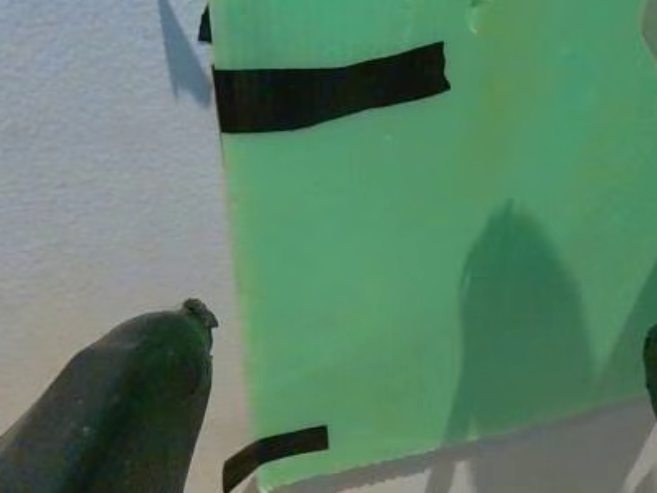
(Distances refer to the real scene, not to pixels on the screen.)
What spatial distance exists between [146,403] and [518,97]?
163mm

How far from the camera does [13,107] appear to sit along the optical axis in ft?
0.591

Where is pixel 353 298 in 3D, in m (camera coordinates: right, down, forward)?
(0.009, 0.018, 0.236)

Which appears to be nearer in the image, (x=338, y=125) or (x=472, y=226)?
(x=338, y=125)

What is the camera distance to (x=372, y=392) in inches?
10.61

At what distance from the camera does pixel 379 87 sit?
0.627ft

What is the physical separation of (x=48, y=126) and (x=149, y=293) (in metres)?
0.062

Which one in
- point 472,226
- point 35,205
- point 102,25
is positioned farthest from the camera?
point 472,226

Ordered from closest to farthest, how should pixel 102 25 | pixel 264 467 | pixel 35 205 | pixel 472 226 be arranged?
pixel 102 25
pixel 35 205
pixel 472 226
pixel 264 467

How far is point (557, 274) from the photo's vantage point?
0.835 feet

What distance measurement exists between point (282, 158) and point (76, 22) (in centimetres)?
6.3

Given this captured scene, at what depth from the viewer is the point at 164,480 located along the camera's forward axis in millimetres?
82

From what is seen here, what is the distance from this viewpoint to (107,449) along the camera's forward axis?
6.8cm

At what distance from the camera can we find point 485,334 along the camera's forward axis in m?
0.266

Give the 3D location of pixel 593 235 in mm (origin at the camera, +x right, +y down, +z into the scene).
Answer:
(100, -4, 247)

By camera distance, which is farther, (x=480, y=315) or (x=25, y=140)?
(x=480, y=315)

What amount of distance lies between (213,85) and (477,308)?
13.1cm

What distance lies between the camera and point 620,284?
0.879 feet

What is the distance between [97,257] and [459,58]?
0.406 ft

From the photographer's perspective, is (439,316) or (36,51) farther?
(439,316)

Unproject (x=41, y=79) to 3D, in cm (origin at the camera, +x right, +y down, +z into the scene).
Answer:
(-7.3, -4.2, 17.8)

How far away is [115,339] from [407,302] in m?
0.169

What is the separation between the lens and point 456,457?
32.4cm
